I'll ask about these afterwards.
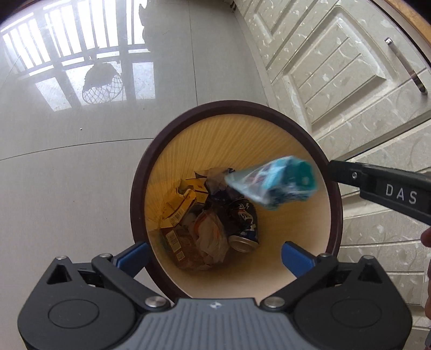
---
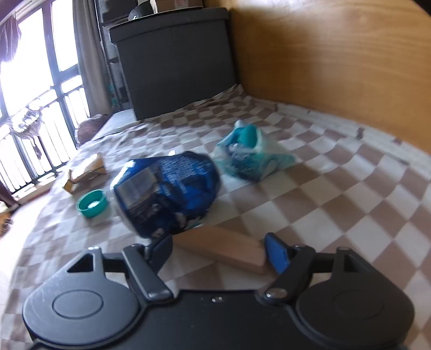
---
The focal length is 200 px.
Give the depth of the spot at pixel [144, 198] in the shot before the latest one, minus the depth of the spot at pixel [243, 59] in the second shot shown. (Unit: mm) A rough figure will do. -355mm.
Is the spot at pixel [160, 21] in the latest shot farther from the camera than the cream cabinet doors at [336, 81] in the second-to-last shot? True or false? True.
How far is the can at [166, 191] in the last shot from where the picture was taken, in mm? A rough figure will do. 180mm.
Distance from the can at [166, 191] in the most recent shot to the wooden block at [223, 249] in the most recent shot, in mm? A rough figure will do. 74mm.
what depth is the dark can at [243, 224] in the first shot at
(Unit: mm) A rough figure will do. 362mm.
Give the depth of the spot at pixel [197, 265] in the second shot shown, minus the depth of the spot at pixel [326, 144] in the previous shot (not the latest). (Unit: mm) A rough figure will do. -182mm.
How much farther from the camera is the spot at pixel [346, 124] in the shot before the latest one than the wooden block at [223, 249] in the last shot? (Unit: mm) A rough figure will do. 127mm.
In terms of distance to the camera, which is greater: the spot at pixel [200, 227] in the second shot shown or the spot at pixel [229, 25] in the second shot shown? The spot at pixel [229, 25] in the second shot shown.
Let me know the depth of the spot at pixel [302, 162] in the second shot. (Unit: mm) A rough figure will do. 256mm.
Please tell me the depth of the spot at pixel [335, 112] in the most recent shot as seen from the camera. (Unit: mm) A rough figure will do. 300mm.
